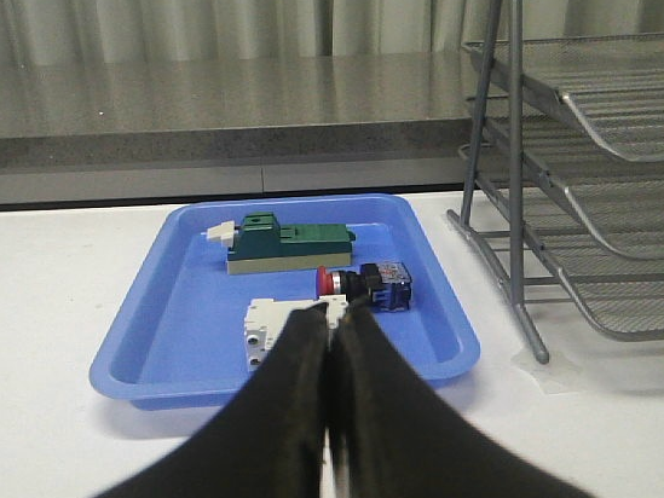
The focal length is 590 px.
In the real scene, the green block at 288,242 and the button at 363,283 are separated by 101 millimetres, point to point.
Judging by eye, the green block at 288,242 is 558 millimetres from the camera.
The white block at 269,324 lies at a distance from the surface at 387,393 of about 342 millimetres.
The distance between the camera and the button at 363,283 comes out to 491 millimetres.
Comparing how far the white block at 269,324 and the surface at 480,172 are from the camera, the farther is the surface at 480,172.
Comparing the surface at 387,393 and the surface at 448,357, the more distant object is the surface at 448,357.
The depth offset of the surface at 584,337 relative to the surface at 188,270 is -117 millimetres.
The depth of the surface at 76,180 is 730 millimetres.
